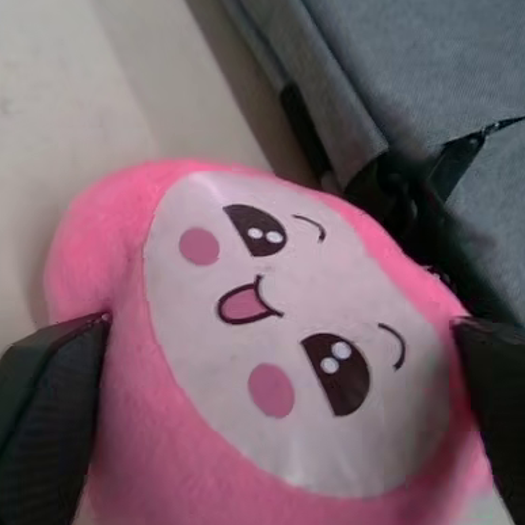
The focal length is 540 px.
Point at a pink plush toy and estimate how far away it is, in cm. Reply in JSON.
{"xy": [273, 400], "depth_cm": 8.6}
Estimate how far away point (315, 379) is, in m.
0.089
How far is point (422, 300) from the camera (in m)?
0.104
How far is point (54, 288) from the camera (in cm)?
10.3
